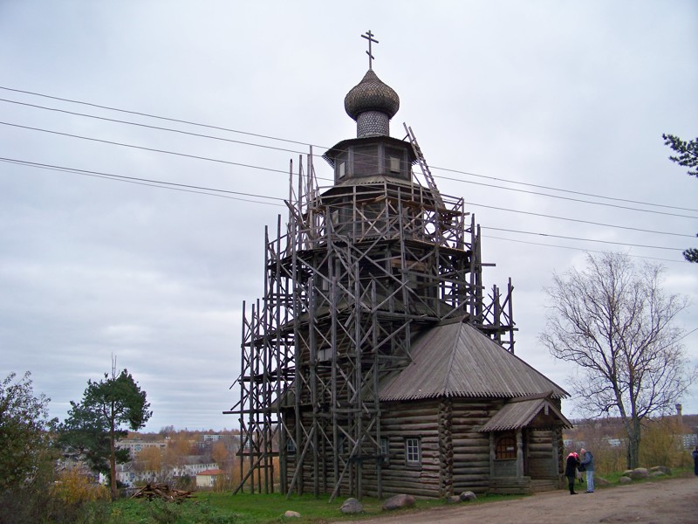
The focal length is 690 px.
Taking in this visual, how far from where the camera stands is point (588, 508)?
53.9 ft

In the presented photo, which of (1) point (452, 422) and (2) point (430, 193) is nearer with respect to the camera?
(1) point (452, 422)

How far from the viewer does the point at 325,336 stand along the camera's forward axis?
29.3 metres

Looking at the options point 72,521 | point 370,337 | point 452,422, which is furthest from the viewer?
point 370,337

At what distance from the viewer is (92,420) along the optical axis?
126ft

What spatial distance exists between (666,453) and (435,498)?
21570 millimetres

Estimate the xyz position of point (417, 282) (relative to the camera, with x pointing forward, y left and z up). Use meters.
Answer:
(30.20, -2.99, -0.89)

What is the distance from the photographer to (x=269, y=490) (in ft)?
105

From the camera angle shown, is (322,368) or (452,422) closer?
(452,422)

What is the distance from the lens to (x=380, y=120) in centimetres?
3391

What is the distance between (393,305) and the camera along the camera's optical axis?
28.8 m

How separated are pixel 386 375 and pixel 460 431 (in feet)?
15.5

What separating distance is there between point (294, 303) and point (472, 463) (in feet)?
33.6

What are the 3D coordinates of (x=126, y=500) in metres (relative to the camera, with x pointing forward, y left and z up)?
(26.73, 8.61, -9.22)

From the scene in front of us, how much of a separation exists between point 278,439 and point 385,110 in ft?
53.6

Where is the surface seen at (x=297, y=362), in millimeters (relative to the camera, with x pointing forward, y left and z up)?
(28812, 2125, -4195)

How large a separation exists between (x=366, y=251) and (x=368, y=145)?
24.0 feet

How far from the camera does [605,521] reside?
14.5 m

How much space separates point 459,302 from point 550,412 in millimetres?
9380

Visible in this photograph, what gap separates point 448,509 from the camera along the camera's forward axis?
19.9 meters

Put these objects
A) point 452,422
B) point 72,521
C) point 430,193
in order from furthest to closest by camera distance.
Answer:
point 430,193 > point 452,422 > point 72,521

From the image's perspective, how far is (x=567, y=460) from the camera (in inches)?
822

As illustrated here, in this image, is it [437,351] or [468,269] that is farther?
[468,269]
